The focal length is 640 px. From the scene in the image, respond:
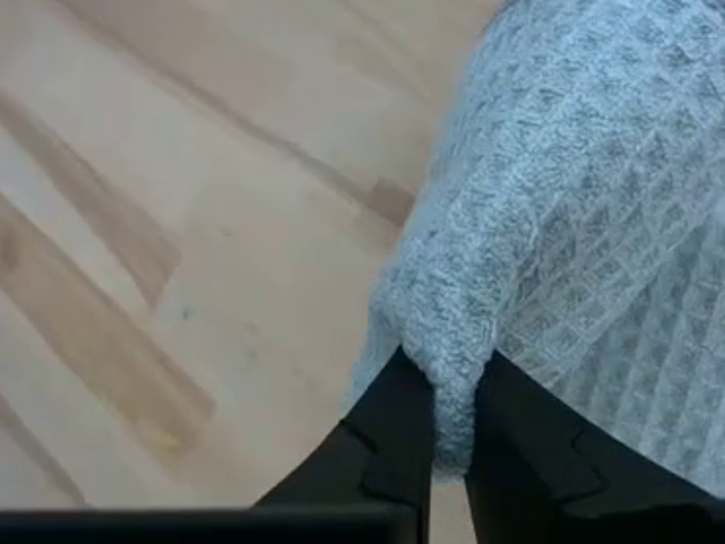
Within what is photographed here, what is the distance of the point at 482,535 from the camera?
90 millimetres

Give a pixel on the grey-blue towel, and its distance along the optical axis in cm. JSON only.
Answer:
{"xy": [635, 217], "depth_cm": 11.7}

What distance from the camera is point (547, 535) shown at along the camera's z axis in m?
0.064

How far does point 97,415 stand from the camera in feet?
0.952

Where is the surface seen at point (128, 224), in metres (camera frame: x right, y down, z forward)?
(-0.100, -0.020, 0.279)

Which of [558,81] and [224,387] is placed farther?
[224,387]

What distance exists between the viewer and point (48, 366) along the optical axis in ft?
1.007

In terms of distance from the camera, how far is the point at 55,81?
304 millimetres

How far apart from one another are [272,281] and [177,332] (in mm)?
53

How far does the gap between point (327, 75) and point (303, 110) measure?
1.5 cm

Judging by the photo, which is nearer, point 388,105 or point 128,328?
point 388,105

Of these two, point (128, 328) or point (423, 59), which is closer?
point (423, 59)

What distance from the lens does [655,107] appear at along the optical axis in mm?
110

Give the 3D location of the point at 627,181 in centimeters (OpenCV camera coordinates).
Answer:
(4.7, -1.6, 11.1)

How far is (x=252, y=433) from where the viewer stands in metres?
0.245

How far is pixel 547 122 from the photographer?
0.343 feet

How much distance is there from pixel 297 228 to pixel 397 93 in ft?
0.197

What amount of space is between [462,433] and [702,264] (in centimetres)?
10.1
